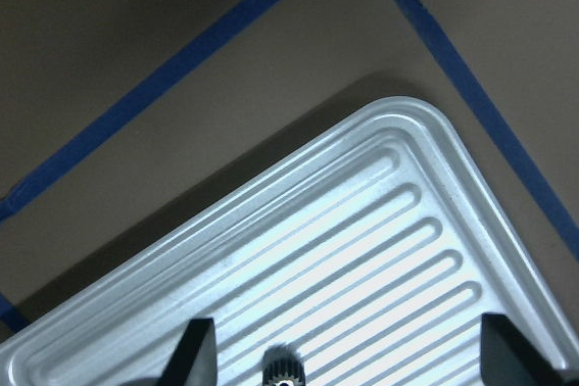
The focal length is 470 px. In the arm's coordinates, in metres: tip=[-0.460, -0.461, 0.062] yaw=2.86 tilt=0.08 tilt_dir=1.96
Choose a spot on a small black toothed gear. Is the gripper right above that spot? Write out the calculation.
Small black toothed gear: pixel (284, 379)
Going straight down, the gripper lands at: (329, 260)
Offset right in the image: about -0.022 m
Offset up in the image: about -0.056 m
Image right, in the arm's axes = (cos(yaw), sin(yaw)) = (cos(2.86), sin(2.86)) = (-0.961, 0.278)
Image up, in the arm's axes = (-sin(yaw), cos(yaw)) = (-0.278, -0.961)
Move = offset right * image right + offset up * image up = -0.022 * (-0.961, 0.278) + (-0.056) * (-0.278, -0.961) = (0.037, 0.048) m
Goal = tip + move = (-0.460, -0.461) + (0.037, 0.048) = (-0.423, -0.413) m
Length of the move = sqrt(0.037^2 + 0.048^2) = 0.061 m
Lined up (within 0.02 m)? 0.061 >= 0.02, so no
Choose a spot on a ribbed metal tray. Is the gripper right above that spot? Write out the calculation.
Ribbed metal tray: pixel (364, 253)
Going straight down, the gripper lands at: (329, 260)
Offset right in the image: about 0.017 m
Offset up in the image: about 0.003 m
Image right, in the arm's axes = (cos(yaw), sin(yaw)) = (cos(2.86), sin(2.86)) = (-0.961, 0.278)
Image up, in the arm's axes = (-sin(yaw), cos(yaw)) = (-0.278, -0.961)
Move = offset right * image right + offset up * image up = 0.017 * (-0.961, 0.278) + 0.003 * (-0.278, -0.961) = (-0.017, 0.002) m
Goal = tip + move = (-0.460, -0.461) + (-0.017, 0.002) = (-0.477, -0.459) m
Length of the move = sqrt((-0.017)^2 + 0.002^2) = 0.017 m
Lined up (within 0.02 m)? 0.017 < 0.02, so yes
